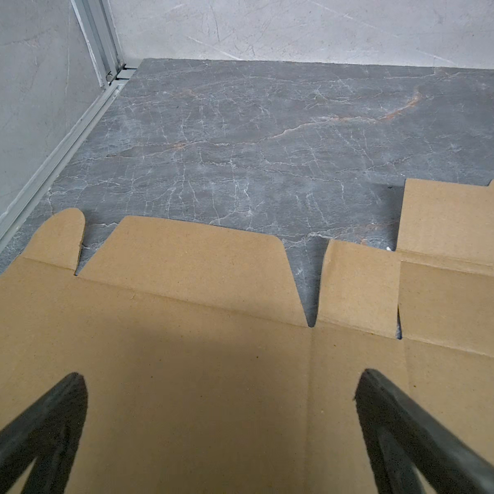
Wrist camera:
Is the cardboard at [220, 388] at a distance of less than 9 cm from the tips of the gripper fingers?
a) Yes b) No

a) Yes

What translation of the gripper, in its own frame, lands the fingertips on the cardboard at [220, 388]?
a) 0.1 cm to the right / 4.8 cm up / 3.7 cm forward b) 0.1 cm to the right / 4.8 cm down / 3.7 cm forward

b) 0.1 cm to the right / 4.8 cm down / 3.7 cm forward

